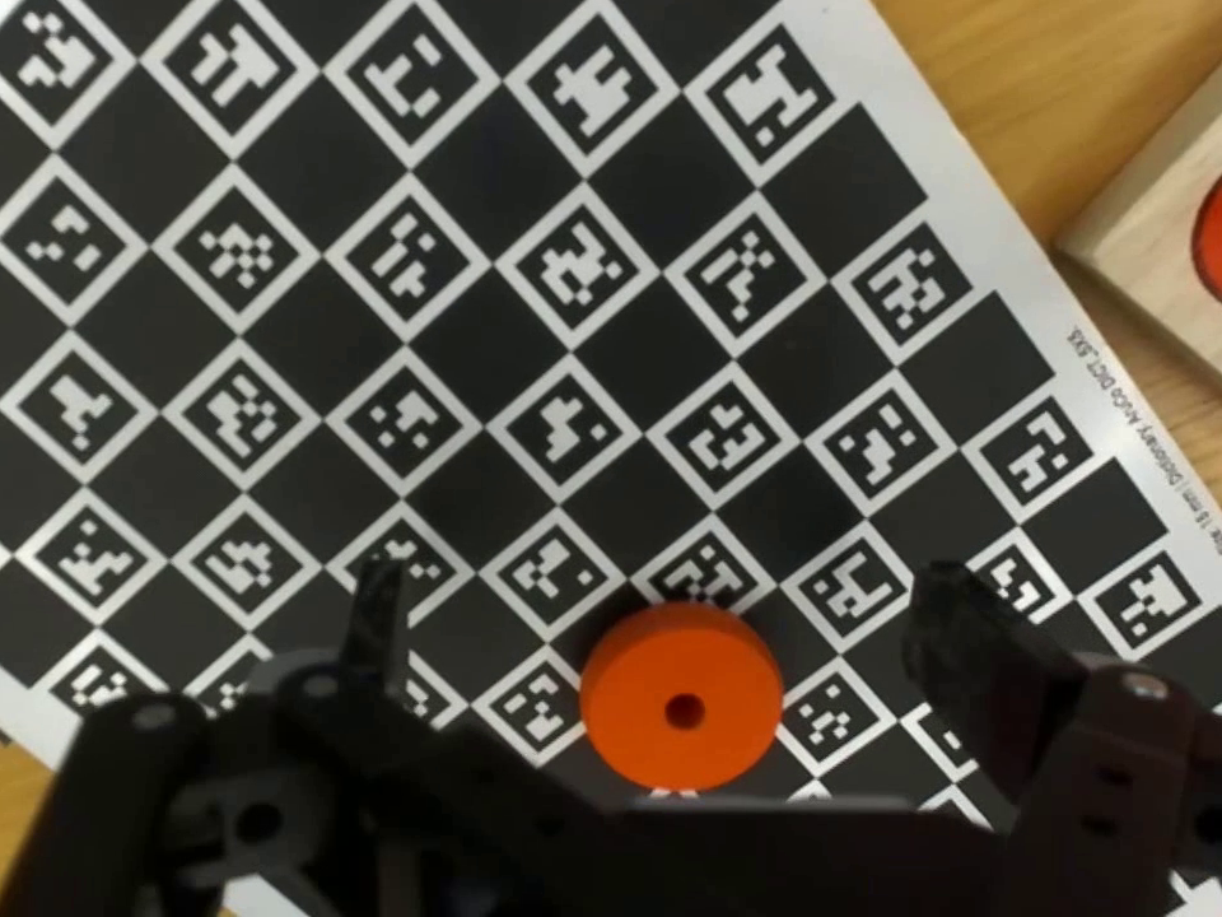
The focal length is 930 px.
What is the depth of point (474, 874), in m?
0.083
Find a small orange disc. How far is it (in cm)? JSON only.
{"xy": [681, 676], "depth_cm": 16.7}
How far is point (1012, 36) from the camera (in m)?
0.150
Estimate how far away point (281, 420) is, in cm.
16.3
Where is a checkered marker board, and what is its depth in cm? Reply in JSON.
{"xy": [201, 301], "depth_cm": 15.6}
